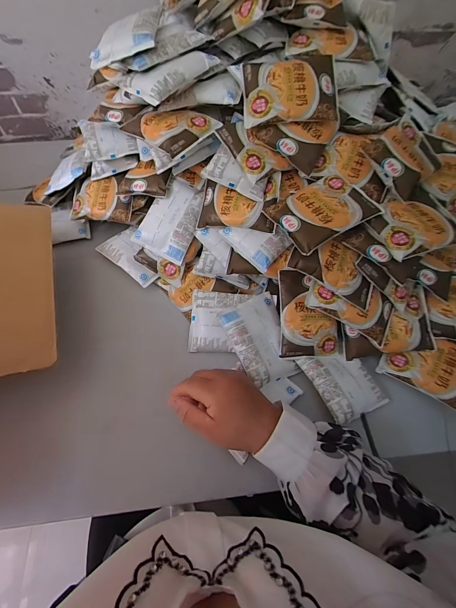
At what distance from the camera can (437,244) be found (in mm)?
372

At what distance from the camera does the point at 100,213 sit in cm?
52.1

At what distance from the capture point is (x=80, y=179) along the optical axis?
0.550m

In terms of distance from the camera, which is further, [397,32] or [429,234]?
[397,32]

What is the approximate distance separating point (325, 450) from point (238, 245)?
28.9 cm

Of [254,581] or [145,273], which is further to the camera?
[145,273]

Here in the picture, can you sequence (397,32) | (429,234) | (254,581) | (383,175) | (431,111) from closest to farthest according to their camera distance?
(254,581) → (429,234) → (383,175) → (431,111) → (397,32)

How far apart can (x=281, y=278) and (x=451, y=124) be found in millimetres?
417

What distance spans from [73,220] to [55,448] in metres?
0.393

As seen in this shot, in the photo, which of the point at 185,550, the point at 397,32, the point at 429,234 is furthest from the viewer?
the point at 397,32

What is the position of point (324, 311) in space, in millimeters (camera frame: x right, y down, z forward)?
(134, 10, 401)

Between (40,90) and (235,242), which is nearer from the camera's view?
(235,242)

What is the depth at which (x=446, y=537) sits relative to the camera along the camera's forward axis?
0.962 ft

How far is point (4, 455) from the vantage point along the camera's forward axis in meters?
0.380

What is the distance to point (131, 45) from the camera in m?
0.391

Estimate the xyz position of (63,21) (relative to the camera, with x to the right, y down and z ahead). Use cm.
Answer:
(-31.9, -54.7, 56.0)

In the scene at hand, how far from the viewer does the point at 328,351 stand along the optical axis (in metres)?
0.423

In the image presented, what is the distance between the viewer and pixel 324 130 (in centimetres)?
41.8

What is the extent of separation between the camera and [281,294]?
16.43 inches

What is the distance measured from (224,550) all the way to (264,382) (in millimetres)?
189

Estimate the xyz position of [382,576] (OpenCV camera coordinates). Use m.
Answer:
(0.127, 0.223, 0.237)

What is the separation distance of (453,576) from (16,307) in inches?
21.89

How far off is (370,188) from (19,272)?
20.60 inches
